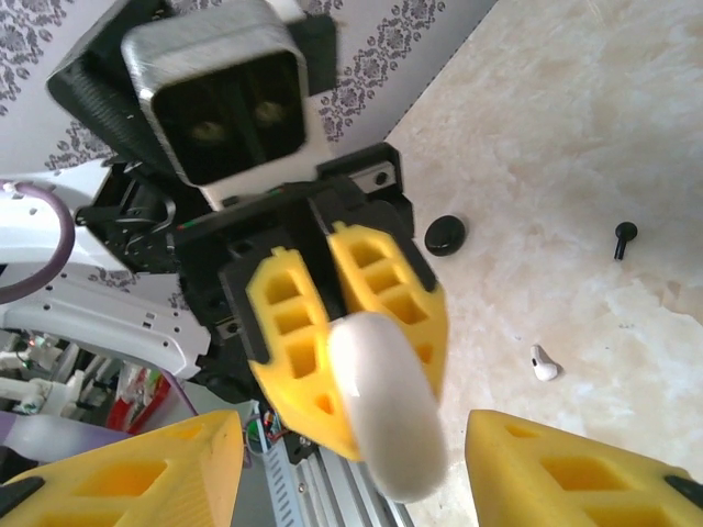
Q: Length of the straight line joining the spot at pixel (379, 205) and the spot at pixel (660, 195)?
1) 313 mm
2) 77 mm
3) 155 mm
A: 1
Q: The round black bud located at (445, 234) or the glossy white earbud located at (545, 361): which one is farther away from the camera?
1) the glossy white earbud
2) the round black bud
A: 2
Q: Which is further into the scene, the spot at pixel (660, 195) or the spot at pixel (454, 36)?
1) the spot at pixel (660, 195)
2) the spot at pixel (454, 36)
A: 2
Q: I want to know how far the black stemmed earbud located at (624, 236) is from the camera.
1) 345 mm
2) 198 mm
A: 1
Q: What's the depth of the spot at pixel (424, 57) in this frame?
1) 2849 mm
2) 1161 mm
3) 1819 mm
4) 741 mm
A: 4
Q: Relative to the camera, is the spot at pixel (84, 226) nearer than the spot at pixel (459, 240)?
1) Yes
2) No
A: 1
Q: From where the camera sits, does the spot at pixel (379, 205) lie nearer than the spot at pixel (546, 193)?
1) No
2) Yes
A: 2
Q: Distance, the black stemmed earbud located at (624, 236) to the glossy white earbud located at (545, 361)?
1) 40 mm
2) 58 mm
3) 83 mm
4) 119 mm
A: 4
